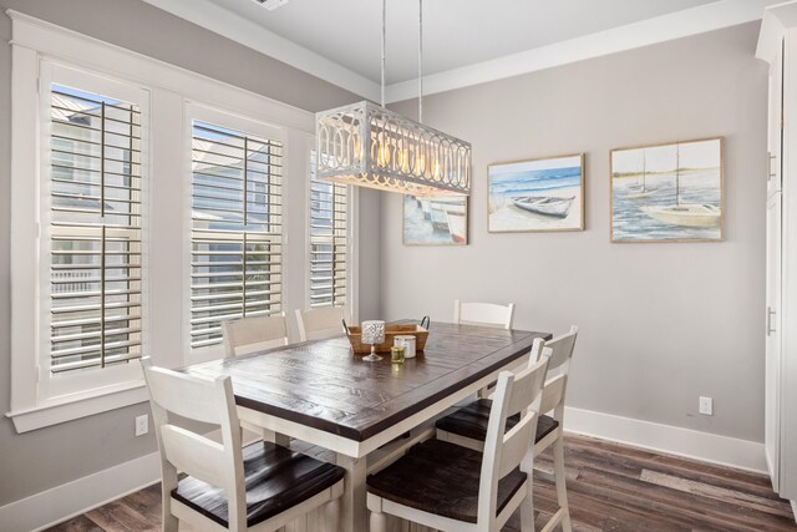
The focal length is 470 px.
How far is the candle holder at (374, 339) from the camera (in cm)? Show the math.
Endpoints: (373, 320), (372, 362)
Physical size ≈ 19.2 cm
Size in pixels = sqrt((373 - 372)^2 + (362 - 320)^2) = 42 px
Depth = focal length * physical size / size in pixels = 470 * 19.2 / 42 = 214.9 cm
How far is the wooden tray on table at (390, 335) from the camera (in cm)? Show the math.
Endpoints: (345, 335), (429, 331)
Physical size ≈ 39.6 cm
Size in pixels = sqrt((429 - 345)^2 + (335 - 331)^2) = 84 px
Depth = focal length * physical size / size in pixels = 470 * 39.6 / 84 = 221.6 cm
